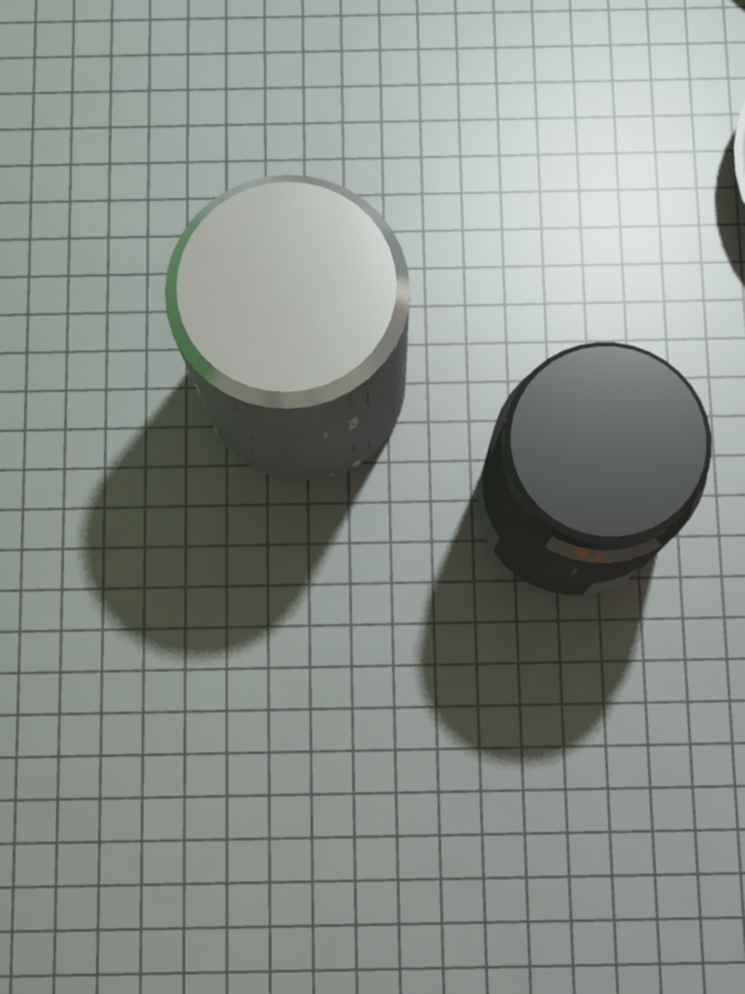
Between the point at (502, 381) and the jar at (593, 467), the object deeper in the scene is the point at (502, 381).
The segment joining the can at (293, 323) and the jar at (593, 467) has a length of 99 mm.
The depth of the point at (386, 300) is 471 mm.
